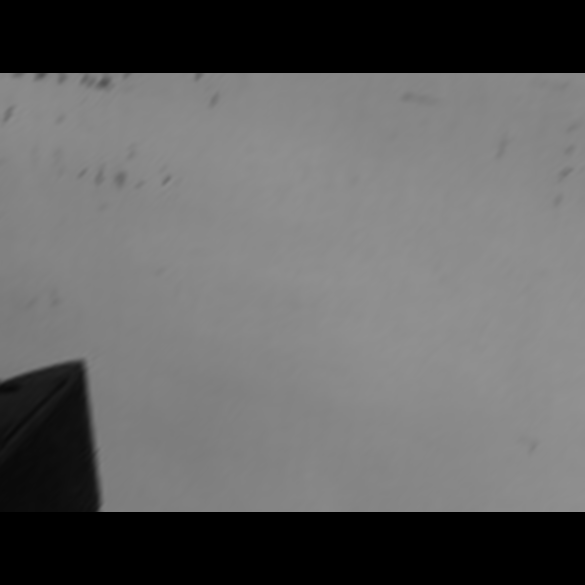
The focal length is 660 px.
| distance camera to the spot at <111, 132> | 316 millimetres |
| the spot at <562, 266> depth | 273 millimetres |
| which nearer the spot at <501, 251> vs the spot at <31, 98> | the spot at <501, 251> |
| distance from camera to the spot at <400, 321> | 292 millimetres |
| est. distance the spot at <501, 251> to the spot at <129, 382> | 186 millimetres |
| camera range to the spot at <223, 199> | 306 millimetres |
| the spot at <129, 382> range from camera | 328 millimetres |
